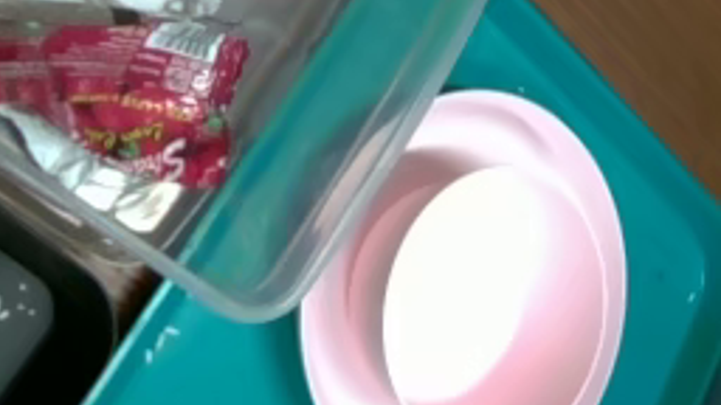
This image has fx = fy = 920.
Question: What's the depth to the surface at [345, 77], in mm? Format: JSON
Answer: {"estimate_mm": 360}

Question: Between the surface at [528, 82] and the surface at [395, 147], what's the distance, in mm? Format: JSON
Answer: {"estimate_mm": 185}

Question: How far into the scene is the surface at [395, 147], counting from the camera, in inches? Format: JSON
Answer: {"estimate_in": 11.4}

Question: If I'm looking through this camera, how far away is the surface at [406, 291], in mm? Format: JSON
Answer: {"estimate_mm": 420}

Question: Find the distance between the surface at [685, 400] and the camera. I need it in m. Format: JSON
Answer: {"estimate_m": 0.521}

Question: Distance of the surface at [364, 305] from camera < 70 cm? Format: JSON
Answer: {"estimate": true}

